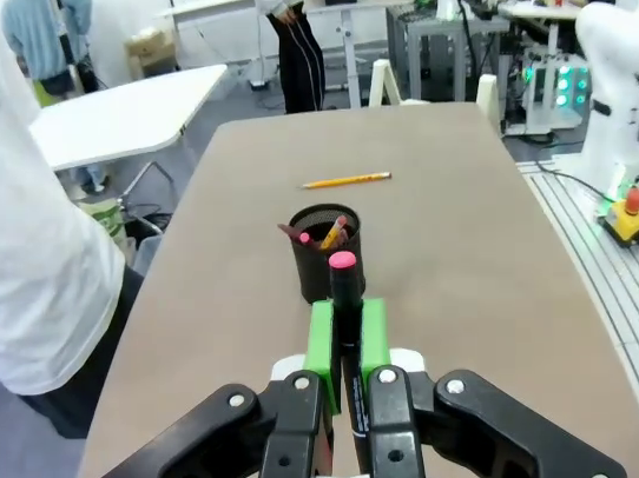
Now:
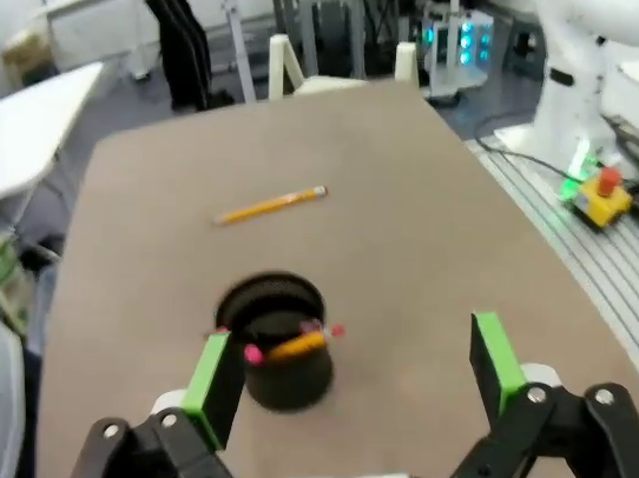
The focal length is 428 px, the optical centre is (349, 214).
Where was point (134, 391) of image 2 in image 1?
[219, 284]
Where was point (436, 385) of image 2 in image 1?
[436, 310]
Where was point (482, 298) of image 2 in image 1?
[489, 260]
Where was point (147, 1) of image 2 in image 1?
[269, 16]
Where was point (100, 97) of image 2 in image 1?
[217, 98]
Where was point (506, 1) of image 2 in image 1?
hidden
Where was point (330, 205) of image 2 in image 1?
[393, 187]
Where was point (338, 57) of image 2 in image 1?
[443, 86]
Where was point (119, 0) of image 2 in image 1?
[243, 12]
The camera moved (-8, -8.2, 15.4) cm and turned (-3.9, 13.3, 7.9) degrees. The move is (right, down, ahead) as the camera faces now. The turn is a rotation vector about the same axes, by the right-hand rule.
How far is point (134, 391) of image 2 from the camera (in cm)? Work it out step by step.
Same point in image 1: (219, 284)
Lens distortion: too large to triangulate
Depth: about 35.6 cm
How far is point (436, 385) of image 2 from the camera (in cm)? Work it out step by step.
Same point in image 1: (436, 310)
Lens distortion: too large to triangulate
Depth: about 36.0 cm
